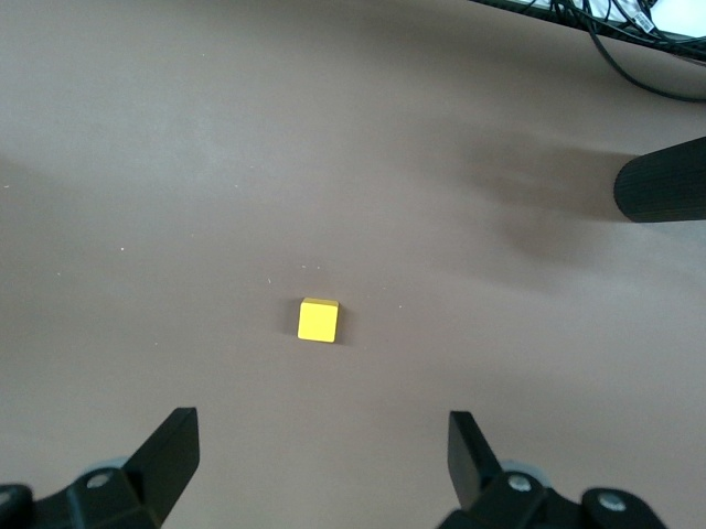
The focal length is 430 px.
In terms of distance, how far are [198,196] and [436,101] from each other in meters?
0.365

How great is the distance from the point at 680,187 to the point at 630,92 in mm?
221

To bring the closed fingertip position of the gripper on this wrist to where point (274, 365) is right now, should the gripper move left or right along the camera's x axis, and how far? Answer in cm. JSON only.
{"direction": "left", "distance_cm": 11.0}

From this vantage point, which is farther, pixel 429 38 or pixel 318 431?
pixel 318 431

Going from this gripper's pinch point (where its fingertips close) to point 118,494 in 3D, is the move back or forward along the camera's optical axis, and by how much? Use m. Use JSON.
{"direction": "back", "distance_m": 0.062}

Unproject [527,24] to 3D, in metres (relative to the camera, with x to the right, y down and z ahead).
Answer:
(0.240, -0.337, 0.589)

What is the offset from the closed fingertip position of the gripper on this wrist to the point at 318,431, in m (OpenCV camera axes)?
(-0.045, 0.188, 0.473)

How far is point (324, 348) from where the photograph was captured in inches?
24.73

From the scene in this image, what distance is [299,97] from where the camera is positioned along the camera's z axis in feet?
1.973

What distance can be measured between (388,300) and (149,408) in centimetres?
39.5

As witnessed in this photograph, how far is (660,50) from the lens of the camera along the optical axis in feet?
1.938

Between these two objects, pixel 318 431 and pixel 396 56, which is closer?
pixel 396 56

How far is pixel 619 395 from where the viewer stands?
2.051 feet

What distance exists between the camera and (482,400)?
62.9 cm

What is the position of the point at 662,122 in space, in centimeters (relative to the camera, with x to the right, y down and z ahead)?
(43.2, -20.2, 59.5)

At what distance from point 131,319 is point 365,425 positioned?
1.252 ft

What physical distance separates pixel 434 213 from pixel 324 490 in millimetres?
447

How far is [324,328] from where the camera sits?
1.894 ft

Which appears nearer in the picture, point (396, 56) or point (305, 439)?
point (396, 56)

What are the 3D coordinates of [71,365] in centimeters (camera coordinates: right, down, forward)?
(-42.7, 14.9, 63.5)

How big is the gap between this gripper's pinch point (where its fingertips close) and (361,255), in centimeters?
46.0

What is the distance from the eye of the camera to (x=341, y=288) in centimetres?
62.1

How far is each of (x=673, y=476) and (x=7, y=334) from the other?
1.019 metres

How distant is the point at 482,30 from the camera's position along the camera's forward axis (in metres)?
0.591

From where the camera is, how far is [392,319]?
62.3 centimetres
